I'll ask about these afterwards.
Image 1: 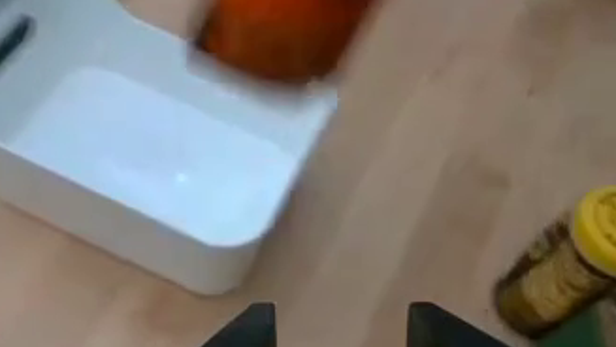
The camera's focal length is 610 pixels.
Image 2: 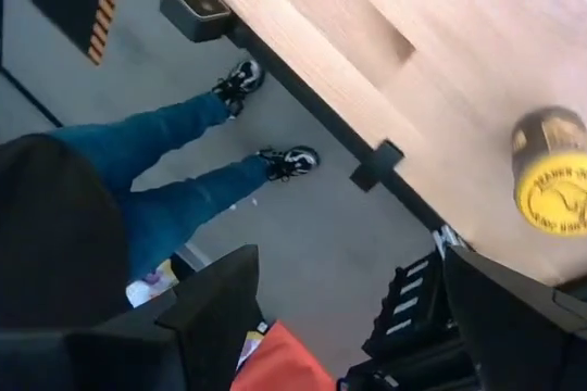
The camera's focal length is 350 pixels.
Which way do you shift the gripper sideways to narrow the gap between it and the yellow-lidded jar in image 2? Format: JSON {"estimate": "right"}
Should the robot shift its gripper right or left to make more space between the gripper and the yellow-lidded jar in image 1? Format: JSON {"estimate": "left"}
